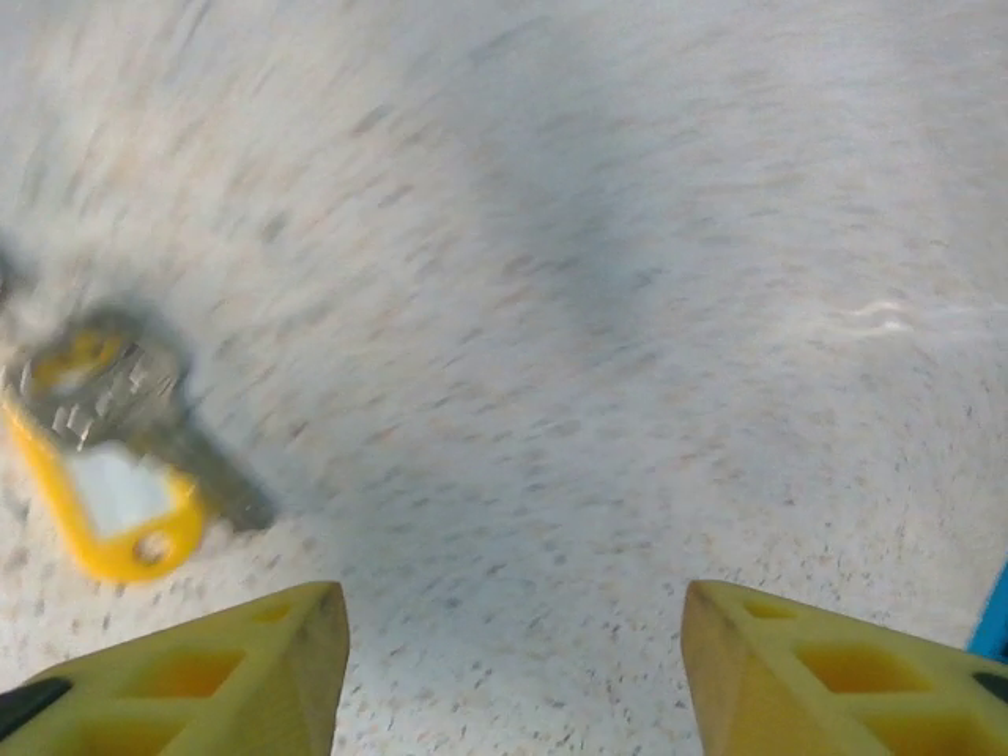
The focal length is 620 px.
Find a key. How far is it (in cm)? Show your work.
Pixel: (128, 400)
Edges: (57, 337), (250, 530)
Apparent size = √((250 − 57)² + (530 − 337)²) = 273 px
Actual size ≈ 5.1 cm
Depth = focal length × actual size ÷ apparent size = 620 × 5.1 ÷ 273 = 11.6 cm
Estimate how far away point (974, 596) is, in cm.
32.7
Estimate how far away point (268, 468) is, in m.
0.13
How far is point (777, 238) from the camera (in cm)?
20.9
